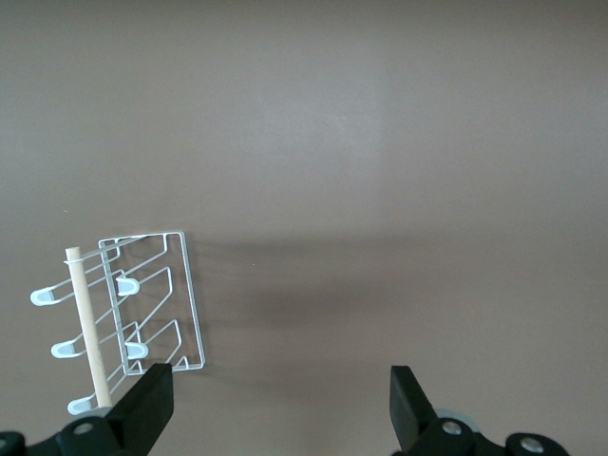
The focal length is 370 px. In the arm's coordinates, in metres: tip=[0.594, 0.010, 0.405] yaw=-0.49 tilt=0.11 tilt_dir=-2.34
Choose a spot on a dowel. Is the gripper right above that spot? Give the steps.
Dowel: pixel (88, 323)
Where the gripper would land: (307, 223)
Error right in the picture: about -0.246 m
Error up in the picture: about -0.083 m
Picture right, in the arm's axes = (cos(yaw), sin(yaw)) = (cos(-0.49), sin(-0.49)) = (0.882, -0.471)
Picture up, in the arm's axes = (-sin(yaw), cos(yaw)) = (0.471, 0.882)
Move = error right * picture right + error up * picture up = -0.246 * (0.882, -0.471) + (-0.083) * (0.471, 0.882) = (-0.256, 0.043) m
New position = tip + move = (0.594, 0.010) + (-0.256, 0.043) = (0.338, 0.053) m
Distance to move = sqrt((-0.256)^2 + 0.043^2) = 0.260 m
Lined up (within 0.02 m)? 0.260 >= 0.02, so no
